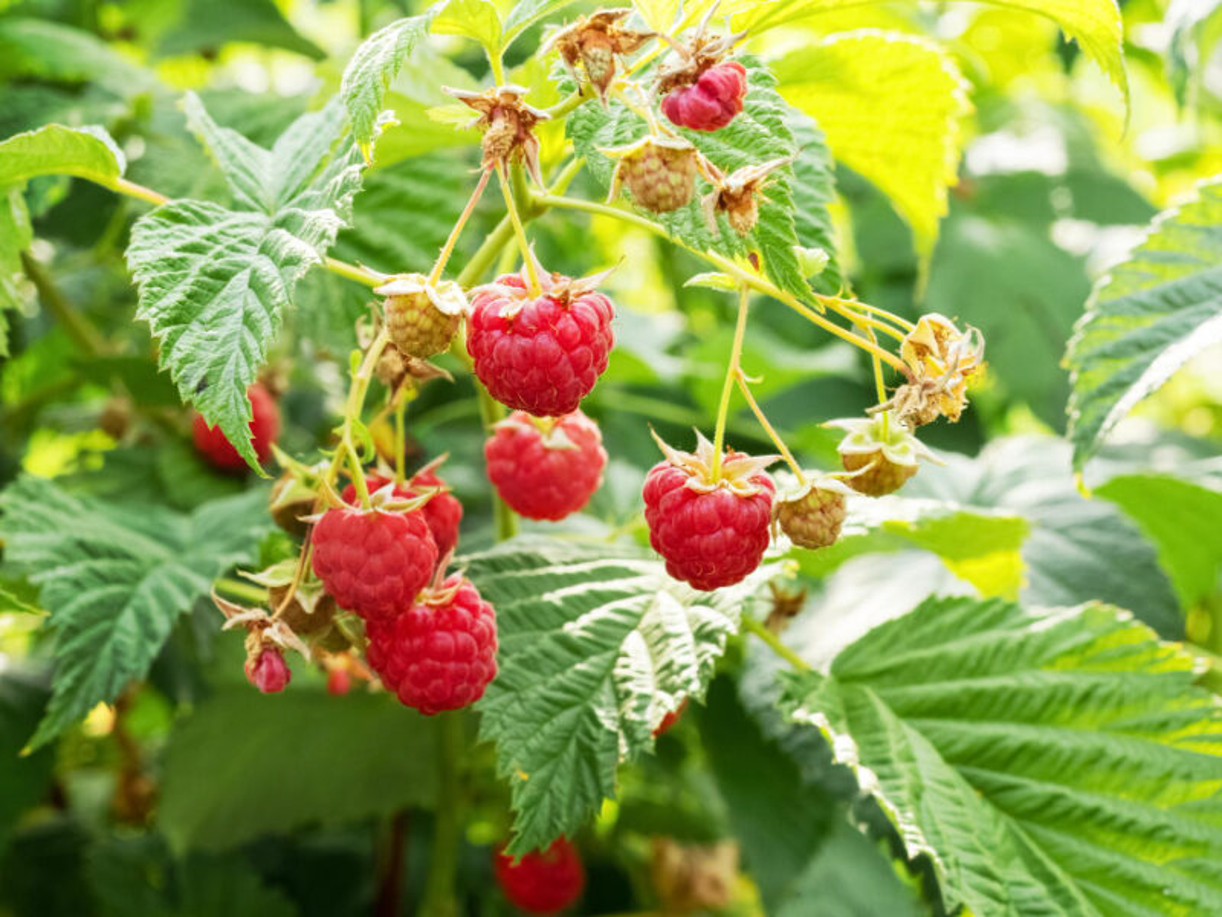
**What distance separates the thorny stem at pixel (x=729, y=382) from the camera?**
about 27.5 cm

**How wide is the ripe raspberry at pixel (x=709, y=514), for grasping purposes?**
about 1.8 cm

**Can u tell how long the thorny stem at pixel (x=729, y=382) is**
about 2.9 cm

